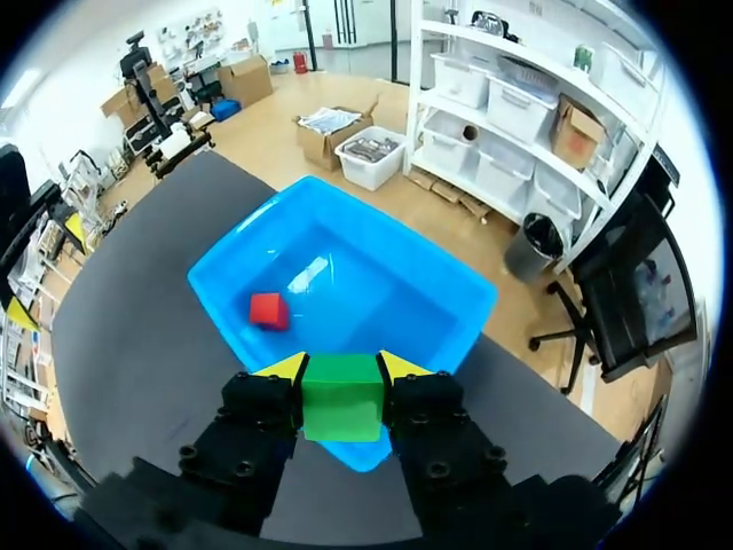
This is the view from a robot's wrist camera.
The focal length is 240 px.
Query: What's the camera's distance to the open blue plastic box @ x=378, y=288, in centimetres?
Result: I'd say 25.1 cm.
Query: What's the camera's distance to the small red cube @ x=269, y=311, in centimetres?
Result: I'd say 21.4 cm.
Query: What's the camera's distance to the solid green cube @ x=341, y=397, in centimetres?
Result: I'd say 8.6 cm.
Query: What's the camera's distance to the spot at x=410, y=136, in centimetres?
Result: I'd say 120.1 cm.
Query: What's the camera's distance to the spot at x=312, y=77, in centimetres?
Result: I'd say 269.6 cm.
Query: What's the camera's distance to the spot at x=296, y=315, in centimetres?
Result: I'd say 24.2 cm.
